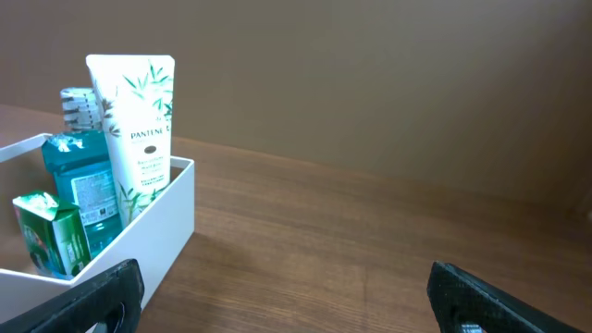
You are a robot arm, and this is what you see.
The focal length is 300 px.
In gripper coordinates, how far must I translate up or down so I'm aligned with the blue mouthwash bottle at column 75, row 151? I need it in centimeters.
The up/down move of the end effector in its own frame that lines it up with the blue mouthwash bottle at column 75, row 151 is 3.1 centimeters down.

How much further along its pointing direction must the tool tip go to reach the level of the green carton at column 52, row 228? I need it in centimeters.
I'd say 12.5 centimeters.

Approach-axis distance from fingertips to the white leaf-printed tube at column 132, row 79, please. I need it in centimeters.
Looks like 19.8 centimeters.

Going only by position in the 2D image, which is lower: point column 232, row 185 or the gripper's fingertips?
In the 2D image, the gripper's fingertips appear lower than point column 232, row 185.

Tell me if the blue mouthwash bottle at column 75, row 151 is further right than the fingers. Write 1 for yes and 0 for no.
0

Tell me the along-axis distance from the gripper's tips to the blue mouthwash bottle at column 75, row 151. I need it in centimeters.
I'd say 18.2 centimeters.

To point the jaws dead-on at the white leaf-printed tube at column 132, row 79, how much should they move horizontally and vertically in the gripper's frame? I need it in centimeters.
It's 14.3 centimeters to the left and 3.2 centimeters up in the gripper's frame.

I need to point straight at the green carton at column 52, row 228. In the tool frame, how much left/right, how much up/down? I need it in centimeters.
The in-plane displacement from the gripper axis to the green carton at column 52, row 228 amounts to 19.6 centimeters to the left and 7.5 centimeters down.

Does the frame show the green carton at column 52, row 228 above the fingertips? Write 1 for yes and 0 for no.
1.

